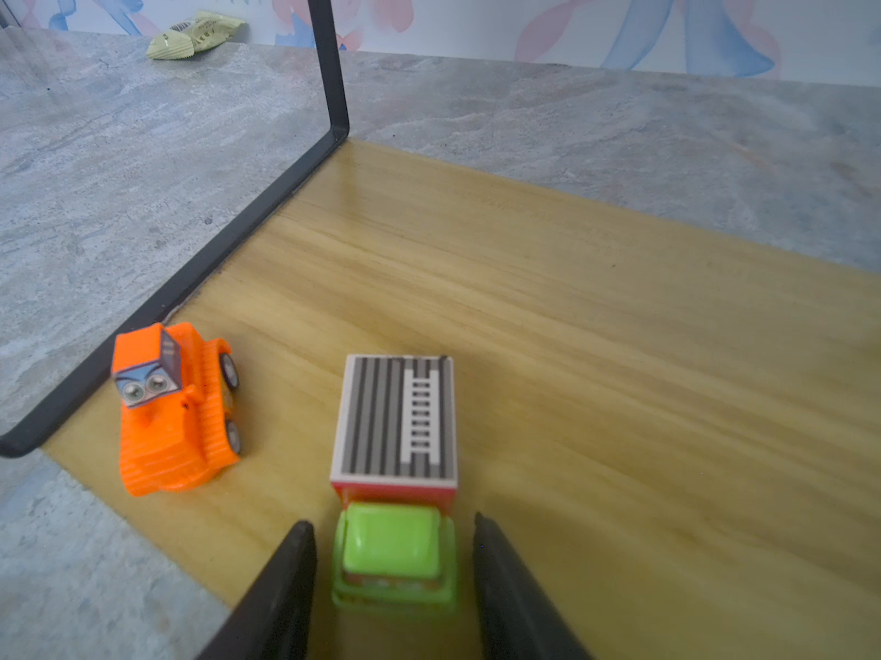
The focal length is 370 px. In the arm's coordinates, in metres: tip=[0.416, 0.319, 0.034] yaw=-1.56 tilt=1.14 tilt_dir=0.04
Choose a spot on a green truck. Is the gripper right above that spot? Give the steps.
Green truck: at (397, 422)
Going straight down, the gripper lands at: (389, 540)
Offset right in the image ≈ 0.003 m
Offset up in the image ≈ 0.017 m
Image right, in the arm's axes = (cos(yaw), sin(yaw)) = (cos(-1.56), sin(-1.56)) = (0.011, -1.000)
Image up, in the arm's axes = (-sin(yaw), cos(yaw)) = (1.000, 0.011)
Move = offset right * image right + offset up * image up = 0.003 * (0.011, -1.000) + 0.017 * (1.000, 0.011) = (0.017, -0.003) m
Target = tip + move = (0.416, 0.319) + (0.017, -0.003) = (0.433, 0.316) m
Length of the move = sqrt(0.017^2 + (-0.003)^2) = 0.017 m
Lined up (within 0.02 m)? 0.017 < 0.02, so yes
